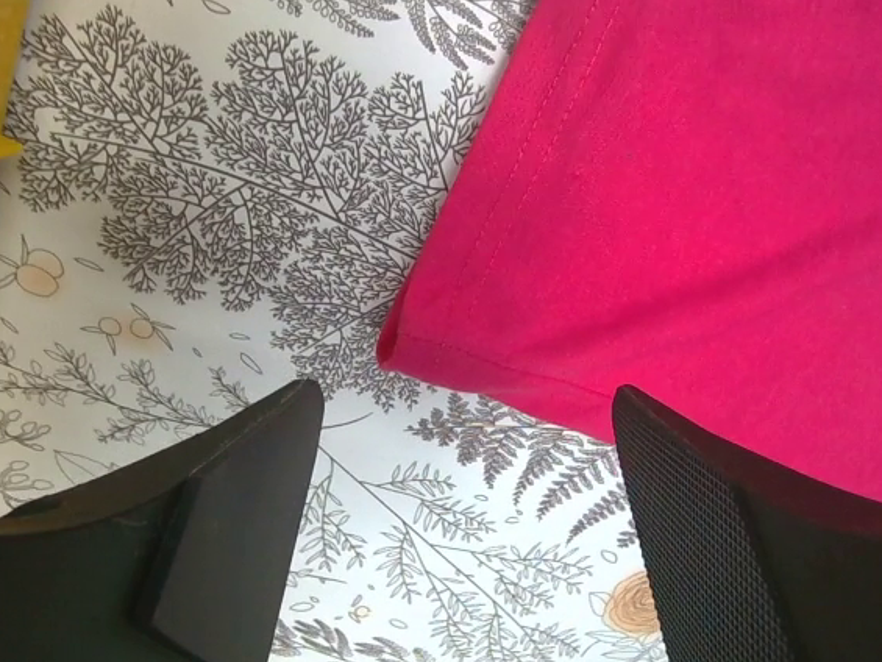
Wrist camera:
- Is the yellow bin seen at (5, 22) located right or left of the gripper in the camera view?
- Left.
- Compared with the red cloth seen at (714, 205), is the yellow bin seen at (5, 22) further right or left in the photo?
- Left.
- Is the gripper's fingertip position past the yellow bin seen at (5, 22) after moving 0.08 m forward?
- Yes.
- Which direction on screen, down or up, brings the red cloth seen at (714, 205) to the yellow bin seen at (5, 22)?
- Up.
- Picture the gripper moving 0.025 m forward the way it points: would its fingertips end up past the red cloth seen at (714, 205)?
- No.
